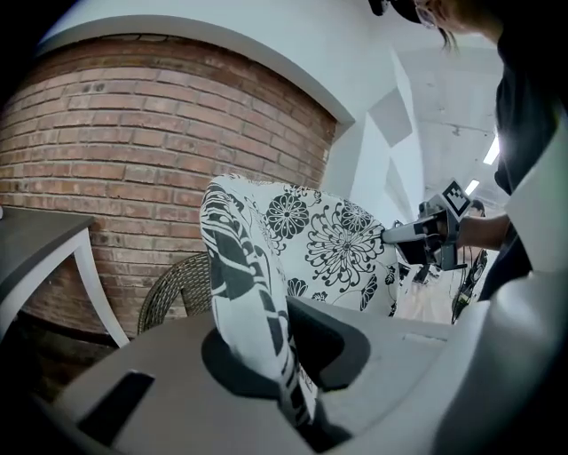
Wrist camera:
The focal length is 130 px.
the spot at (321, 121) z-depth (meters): 0.59
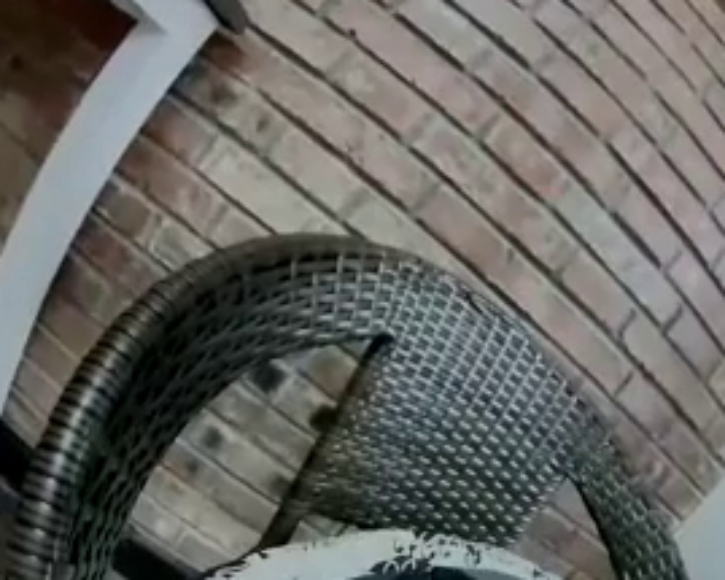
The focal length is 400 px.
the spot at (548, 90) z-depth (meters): 0.47
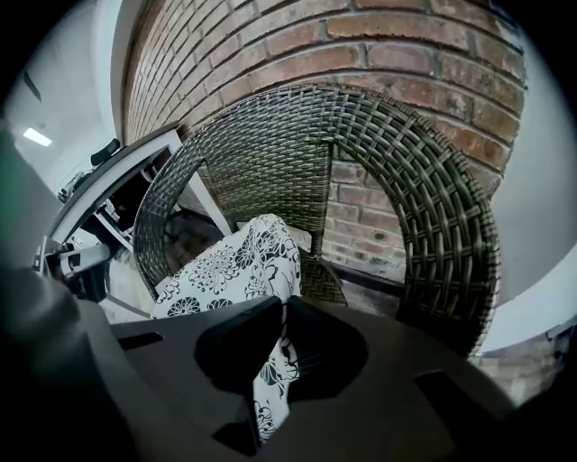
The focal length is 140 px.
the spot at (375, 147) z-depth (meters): 0.11
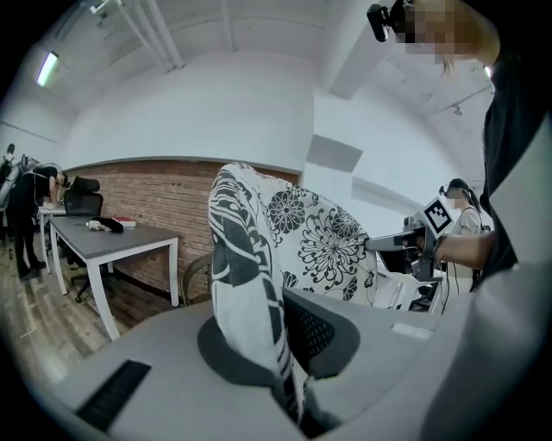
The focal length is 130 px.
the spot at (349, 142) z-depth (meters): 0.79
